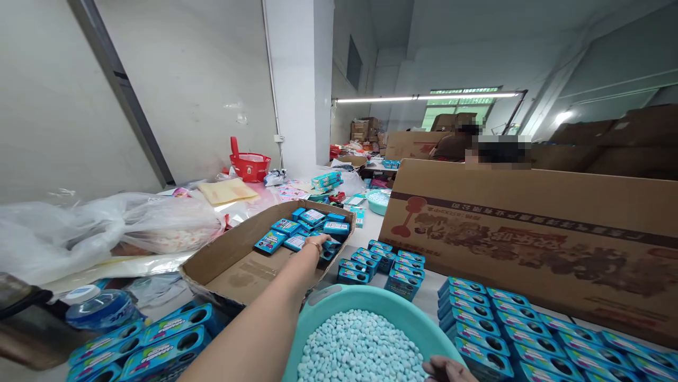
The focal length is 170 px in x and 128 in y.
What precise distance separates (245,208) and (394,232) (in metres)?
0.72

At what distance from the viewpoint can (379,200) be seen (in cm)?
103.4

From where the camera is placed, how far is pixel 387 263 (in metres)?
0.57

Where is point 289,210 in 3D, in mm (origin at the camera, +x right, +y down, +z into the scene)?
(-223, 124, 850)

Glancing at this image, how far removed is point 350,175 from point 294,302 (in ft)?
3.95

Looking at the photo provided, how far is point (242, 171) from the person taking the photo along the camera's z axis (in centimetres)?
108.0

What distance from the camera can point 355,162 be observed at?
80.97 inches

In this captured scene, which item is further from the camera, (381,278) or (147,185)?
(147,185)

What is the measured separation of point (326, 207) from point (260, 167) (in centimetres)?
61.3

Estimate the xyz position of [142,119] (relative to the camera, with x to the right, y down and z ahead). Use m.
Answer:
(-0.847, -0.423, 0.735)

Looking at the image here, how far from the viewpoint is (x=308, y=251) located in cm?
40.9

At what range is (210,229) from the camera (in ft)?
2.28

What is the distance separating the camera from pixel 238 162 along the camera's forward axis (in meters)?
1.04

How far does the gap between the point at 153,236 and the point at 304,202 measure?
1.838ft

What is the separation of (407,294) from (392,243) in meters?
0.20

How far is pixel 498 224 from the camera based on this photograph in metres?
0.45

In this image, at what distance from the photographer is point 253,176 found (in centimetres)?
110.4

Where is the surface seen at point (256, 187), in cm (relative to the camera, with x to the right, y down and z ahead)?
(-49.9, -3.4, 107.4)

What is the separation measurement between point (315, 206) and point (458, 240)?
1.926 ft
